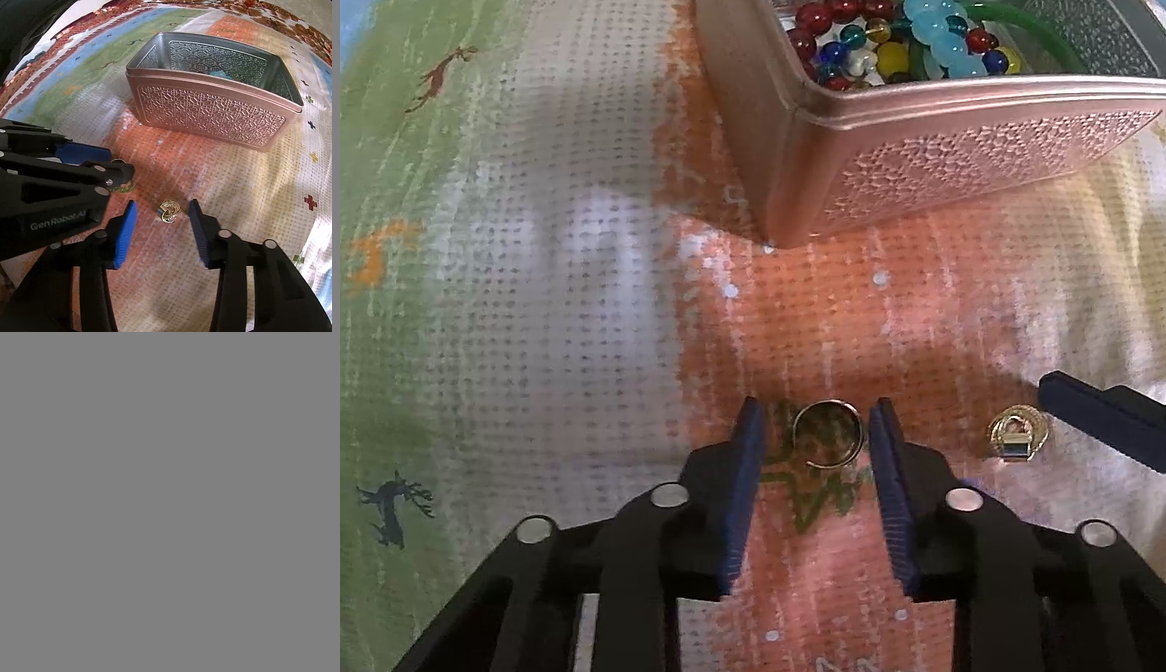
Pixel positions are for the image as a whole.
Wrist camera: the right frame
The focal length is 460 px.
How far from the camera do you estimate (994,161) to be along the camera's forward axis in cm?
10.3

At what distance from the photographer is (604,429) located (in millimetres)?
119

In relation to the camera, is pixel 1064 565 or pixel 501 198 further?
pixel 501 198

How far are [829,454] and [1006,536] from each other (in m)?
0.063

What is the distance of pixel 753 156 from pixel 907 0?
0.080 metres

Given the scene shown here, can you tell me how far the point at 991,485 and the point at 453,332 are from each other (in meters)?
0.171

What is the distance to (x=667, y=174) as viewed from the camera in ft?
0.425

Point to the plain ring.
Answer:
(825, 436)

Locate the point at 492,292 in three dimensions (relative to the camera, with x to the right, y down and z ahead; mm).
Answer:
(-79, -11, 120)

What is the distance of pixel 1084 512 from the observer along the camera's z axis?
119 mm

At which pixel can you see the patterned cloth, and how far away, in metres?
(527, 229), 0.124 metres

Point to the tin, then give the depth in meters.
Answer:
(956, 156), 0.094 meters

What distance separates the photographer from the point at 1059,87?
0.068 meters

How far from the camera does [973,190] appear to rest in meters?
0.124

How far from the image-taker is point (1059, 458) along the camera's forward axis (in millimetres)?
122

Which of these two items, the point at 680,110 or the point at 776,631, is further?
the point at 680,110

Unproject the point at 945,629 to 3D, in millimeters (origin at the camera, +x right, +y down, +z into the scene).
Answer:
(57, 95, 114)

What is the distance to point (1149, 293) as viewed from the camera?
132 mm

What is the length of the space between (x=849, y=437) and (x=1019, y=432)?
0.056m

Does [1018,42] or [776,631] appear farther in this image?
[1018,42]
